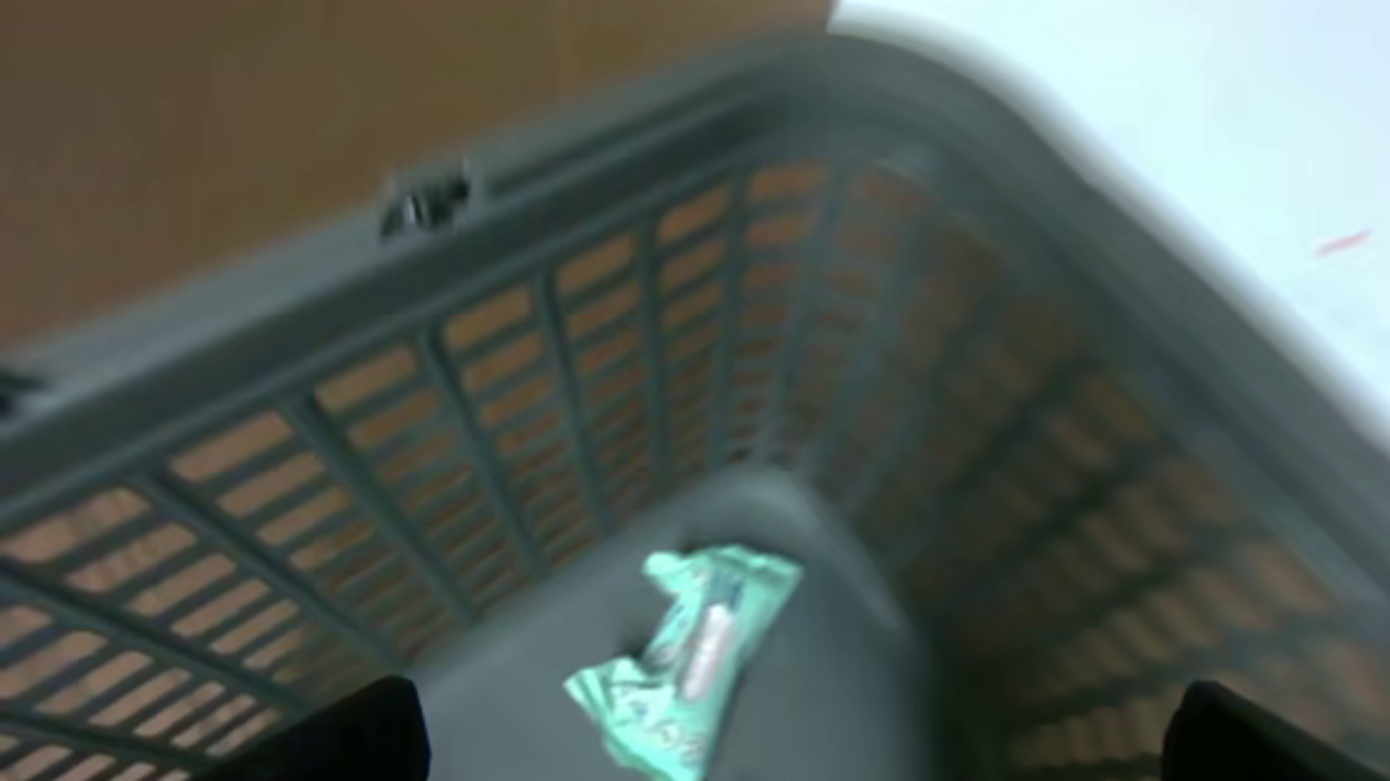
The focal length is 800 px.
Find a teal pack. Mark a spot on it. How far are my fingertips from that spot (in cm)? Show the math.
Where the fingertips would meet: at (783, 726), depth: about 9.5 cm
Teal pack: at (652, 698), depth: about 35.4 cm
Forward = object depth - fingertip depth = 35.4 - 9.5 = 25.9 cm
Right of the fingertips: about -6.1 cm
Down from the fingertips: about 7.9 cm
Total distance = sqrt(forward^2 + right^2 + down^2) = sqrt(25.9^2 + (-6.1)^2 + 7.9^2) = 27.8 cm
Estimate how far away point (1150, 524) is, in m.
0.260
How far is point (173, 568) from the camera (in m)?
0.219
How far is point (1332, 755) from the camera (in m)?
0.073
